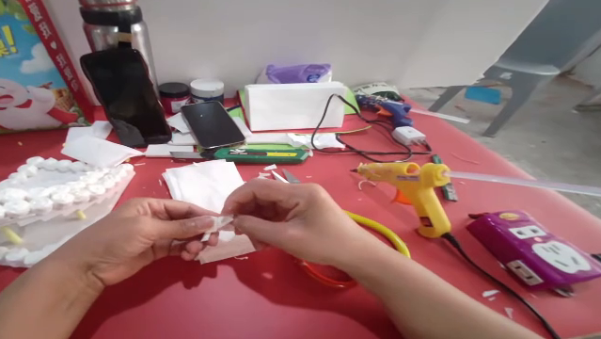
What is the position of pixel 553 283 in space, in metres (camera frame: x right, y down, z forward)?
(0.221, 0.141, 0.322)

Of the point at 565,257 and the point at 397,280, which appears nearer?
the point at 397,280

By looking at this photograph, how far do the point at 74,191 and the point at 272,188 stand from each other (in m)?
0.208

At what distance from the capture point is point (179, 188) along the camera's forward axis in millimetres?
328

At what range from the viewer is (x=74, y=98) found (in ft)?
1.254

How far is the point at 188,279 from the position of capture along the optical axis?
0.251 metres

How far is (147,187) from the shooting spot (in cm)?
34.3

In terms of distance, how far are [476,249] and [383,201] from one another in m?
0.111

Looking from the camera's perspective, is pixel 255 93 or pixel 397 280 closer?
pixel 397 280

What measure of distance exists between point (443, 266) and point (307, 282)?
146 mm

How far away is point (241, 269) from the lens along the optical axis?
0.905 ft

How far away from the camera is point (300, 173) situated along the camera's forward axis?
0.420m

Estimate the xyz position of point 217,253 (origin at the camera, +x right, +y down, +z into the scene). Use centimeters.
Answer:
(-8.5, 11.2, 27.6)

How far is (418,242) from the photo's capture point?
1.162 feet

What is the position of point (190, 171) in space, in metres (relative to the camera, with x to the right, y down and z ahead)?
(-0.145, 0.003, 0.359)

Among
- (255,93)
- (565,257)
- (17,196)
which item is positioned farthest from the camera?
(255,93)

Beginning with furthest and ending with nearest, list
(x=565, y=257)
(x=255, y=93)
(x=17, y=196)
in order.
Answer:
(x=255, y=93) > (x=565, y=257) > (x=17, y=196)

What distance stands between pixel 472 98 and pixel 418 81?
7.028ft

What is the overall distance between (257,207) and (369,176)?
18.8 centimetres

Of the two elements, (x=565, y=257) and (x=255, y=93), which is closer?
(x=565, y=257)

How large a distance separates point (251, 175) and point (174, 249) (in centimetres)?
18.0

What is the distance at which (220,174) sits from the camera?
0.365 m

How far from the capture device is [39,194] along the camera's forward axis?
0.751ft
